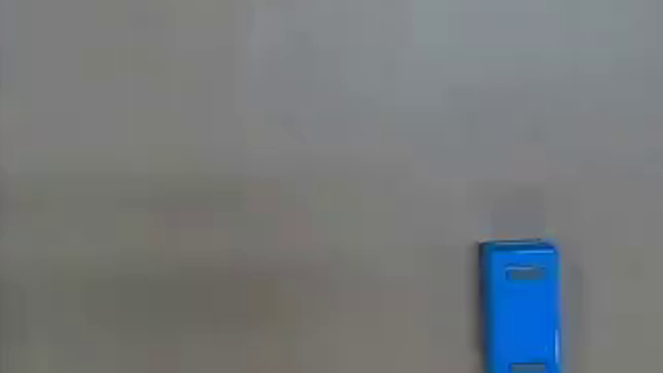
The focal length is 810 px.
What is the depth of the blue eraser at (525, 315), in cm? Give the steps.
Physical size ~ 5.6 cm
Opposite edges: (485, 317), (559, 314)
Apparent size = sqrt((559 - 485)**2 + (317 - 314)**2) = 74 px
Distance = focal length * physical size / apparent size = 810 * 5.6 / 74 = 61.3 cm
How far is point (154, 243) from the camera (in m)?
0.63
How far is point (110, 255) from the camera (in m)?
0.63
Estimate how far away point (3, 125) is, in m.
0.62
